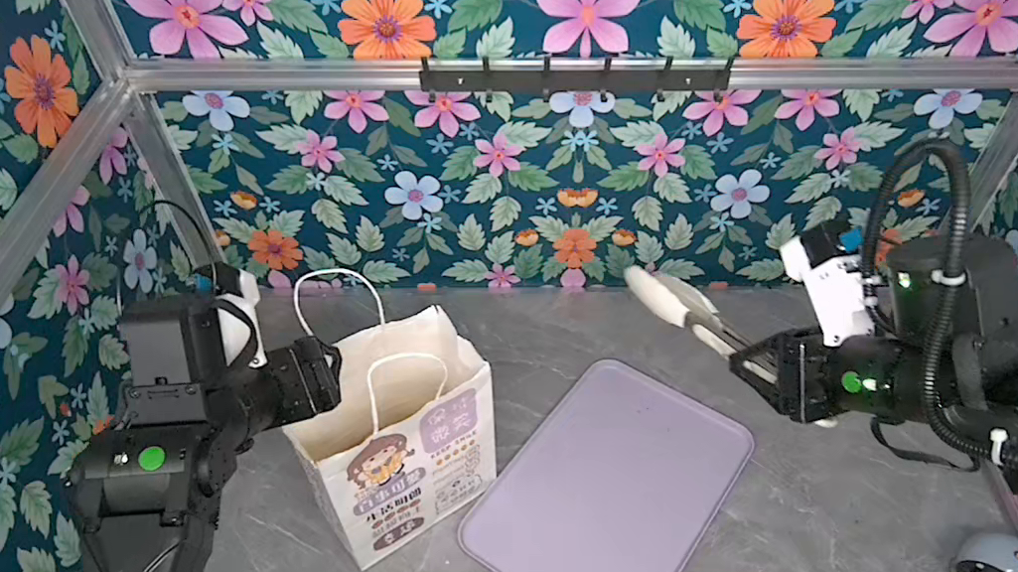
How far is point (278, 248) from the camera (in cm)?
120.1
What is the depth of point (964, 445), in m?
0.446
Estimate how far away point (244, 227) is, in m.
1.170
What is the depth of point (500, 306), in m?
1.217
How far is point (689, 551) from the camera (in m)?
0.929
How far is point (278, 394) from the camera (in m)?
0.615
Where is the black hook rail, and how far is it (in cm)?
(488, 79), 93.6 cm
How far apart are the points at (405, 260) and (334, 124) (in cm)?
26.4
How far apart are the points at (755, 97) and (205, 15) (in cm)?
72.1
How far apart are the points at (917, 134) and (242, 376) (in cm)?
96.3
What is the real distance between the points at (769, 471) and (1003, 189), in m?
0.542
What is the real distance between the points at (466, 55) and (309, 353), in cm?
50.6
